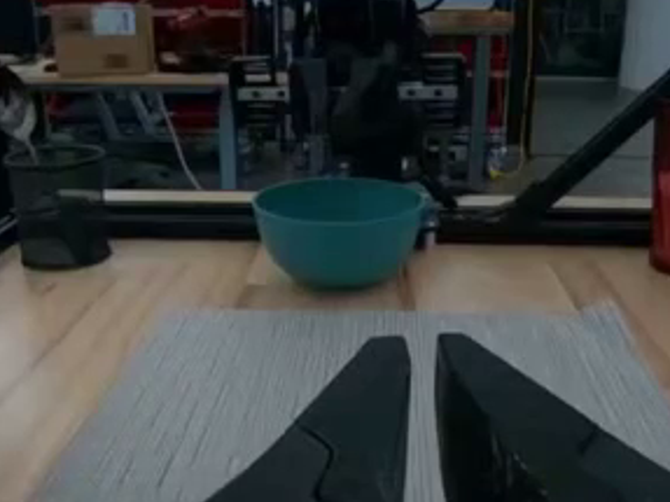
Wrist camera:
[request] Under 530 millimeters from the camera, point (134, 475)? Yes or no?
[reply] yes
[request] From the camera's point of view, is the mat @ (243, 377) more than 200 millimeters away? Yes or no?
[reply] yes
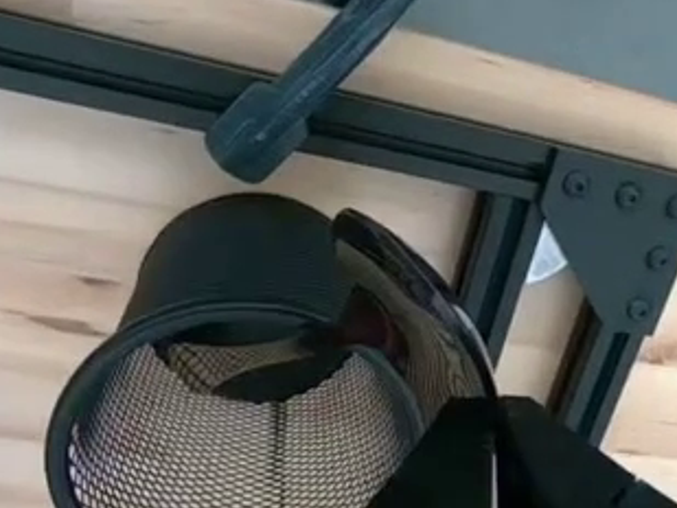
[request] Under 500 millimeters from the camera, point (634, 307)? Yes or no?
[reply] yes
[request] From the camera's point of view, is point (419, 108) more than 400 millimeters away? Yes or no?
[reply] no
